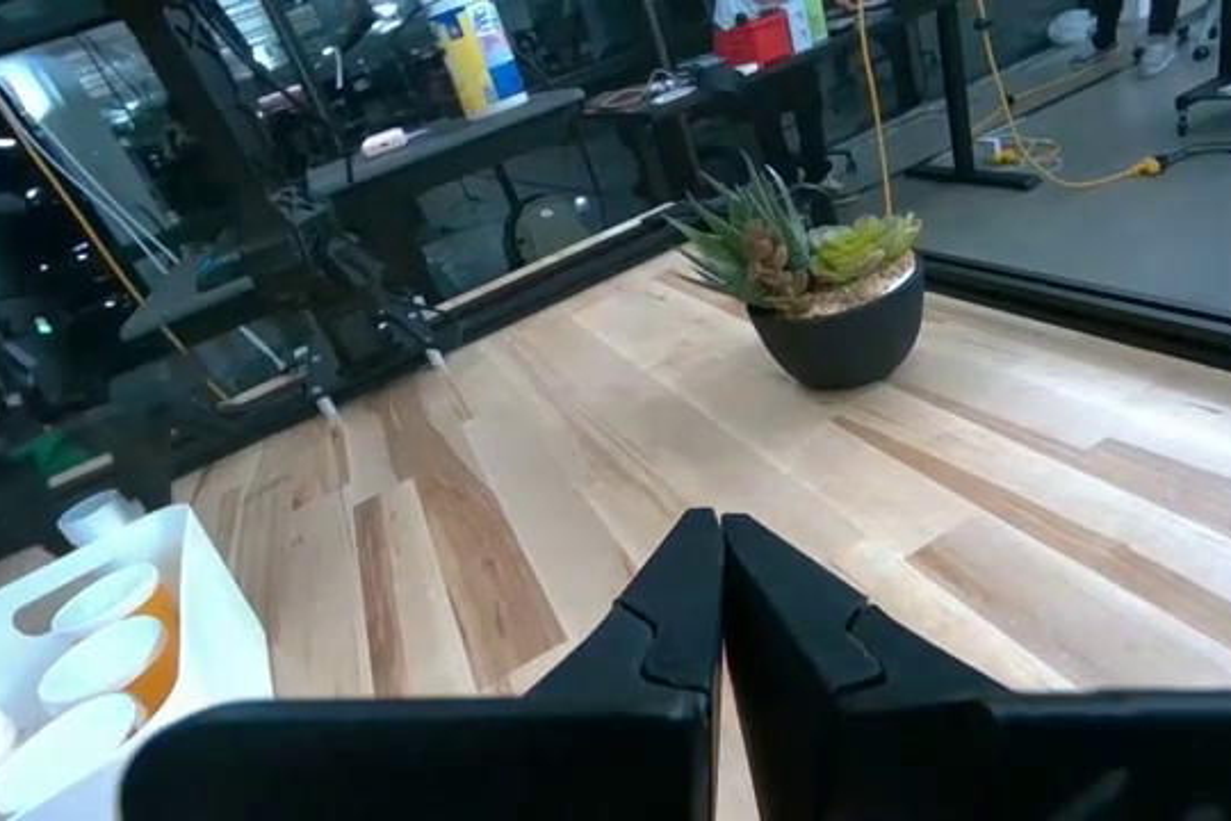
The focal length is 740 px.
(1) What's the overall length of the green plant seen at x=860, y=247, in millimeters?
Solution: I'd say 59 mm.
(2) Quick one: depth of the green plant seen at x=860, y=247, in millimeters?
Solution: Looks like 406 mm.
